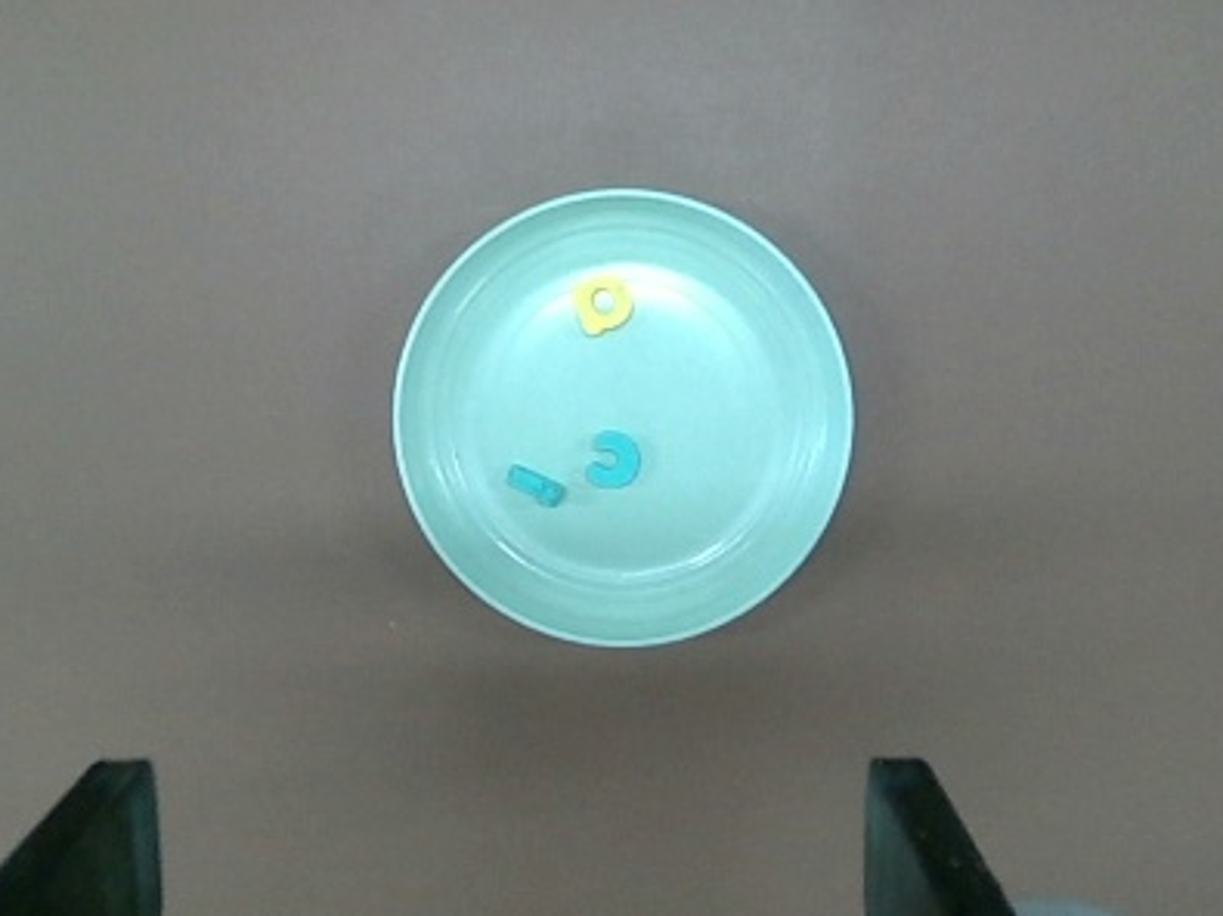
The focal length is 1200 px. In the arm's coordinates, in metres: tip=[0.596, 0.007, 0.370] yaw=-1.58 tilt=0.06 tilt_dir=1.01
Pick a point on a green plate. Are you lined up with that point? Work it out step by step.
Green plate: pixel (620, 379)
Spot straight below the gripper: (611, 422)
Offset right in the picture ≈ 0.005 m
Offset up in the picture ≈ 0.019 m
Picture right, in the arm's axes = (cos(yaw), sin(yaw)) = (cos(-1.58), sin(-1.58)) = (-0.009, -1.000)
Picture up, in the arm's axes = (-sin(yaw), cos(yaw)) = (1.000, -0.009)
Move = offset right × picture right + offset up × picture up = 0.005 × (-0.009, -1.000) + 0.019 × (1.000, -0.009) = (0.019, -0.005) m
New position = tip + move = (0.596, 0.007) + (0.019, -0.005) = (0.615, 0.002) m
Length of the move = √(0.019² + (-0.005)²) = 0.01965 m
Lined up (within 0.02 m)? 0.01965 < 0.02, so yes
